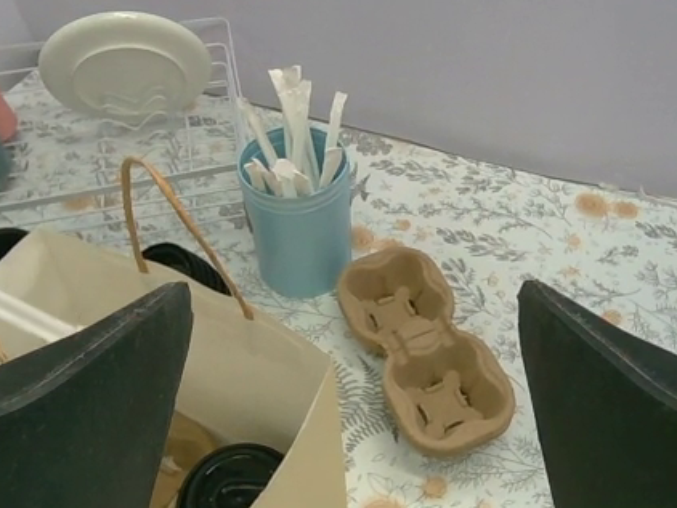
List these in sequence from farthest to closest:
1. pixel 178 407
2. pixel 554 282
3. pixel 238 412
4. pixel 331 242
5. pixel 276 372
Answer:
pixel 554 282, pixel 331 242, pixel 178 407, pixel 238 412, pixel 276 372

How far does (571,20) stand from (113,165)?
0.59 meters

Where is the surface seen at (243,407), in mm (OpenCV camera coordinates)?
(-69, 112, 470)

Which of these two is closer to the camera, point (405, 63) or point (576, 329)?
point (576, 329)

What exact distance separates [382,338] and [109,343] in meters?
0.50

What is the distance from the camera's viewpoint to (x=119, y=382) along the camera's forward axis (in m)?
0.11

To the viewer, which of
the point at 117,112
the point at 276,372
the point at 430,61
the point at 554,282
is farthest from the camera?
the point at 117,112

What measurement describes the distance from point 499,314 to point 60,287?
43.2cm

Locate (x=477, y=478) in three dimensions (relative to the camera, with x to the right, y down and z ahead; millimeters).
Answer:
(123, 198, 565)

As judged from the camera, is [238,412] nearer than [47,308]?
No

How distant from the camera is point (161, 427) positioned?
0.431 feet

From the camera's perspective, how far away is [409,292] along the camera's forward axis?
2.163 ft

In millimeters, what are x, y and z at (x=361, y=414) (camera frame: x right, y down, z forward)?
(22, 151, 606)

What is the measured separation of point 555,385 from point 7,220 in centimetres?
80.0

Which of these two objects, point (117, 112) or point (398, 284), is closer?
point (398, 284)

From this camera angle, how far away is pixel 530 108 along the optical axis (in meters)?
0.76

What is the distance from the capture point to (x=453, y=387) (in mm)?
597

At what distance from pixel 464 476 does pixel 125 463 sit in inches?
19.87

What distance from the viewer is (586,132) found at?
29.65 inches

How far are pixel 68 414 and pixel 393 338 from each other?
1.698 feet

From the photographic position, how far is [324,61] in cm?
82.9

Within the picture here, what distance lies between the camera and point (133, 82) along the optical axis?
0.78 m

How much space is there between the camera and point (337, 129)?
2.005ft
